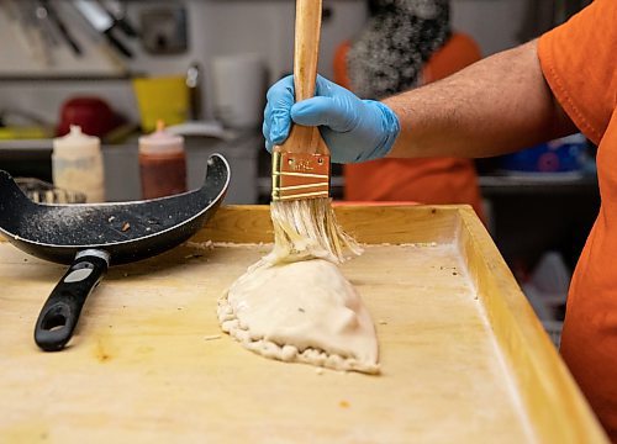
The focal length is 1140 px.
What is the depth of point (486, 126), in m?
1.506
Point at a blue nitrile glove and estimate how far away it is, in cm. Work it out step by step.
Position in the image: (332, 120)
Opposite edges: (267, 105), (396, 136)
Span in pixels = sqrt((396 - 267)**2 + (136 - 105)**2) = 133 px
Actual span ~ 16.0 cm
Distance = focal length * actual span / span in pixels = 1140 * 16.0 / 133 = 137.1 cm
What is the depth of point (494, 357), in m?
1.180
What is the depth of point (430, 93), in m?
1.497
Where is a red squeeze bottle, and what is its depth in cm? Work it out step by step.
Position in the image: (162, 163)
Opposite edges: (161, 121), (163, 195)
Span in pixels = sqrt((163 - 161)**2 + (195 - 121)**2) = 74 px
Actual span ~ 10.9 cm
Distance = focal length * actual span / span in pixels = 1140 * 10.9 / 74 = 167.9 cm
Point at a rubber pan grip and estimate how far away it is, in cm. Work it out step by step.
Position in the image: (68, 301)
Opposite edges: (41, 348), (103, 252)
Span in pixels = sqrt((103 - 41)**2 + (348 - 252)**2) = 114 px
Actual span ~ 12.4 cm
Distance = focal length * actual span / span in pixels = 1140 * 12.4 / 114 = 124.0 cm
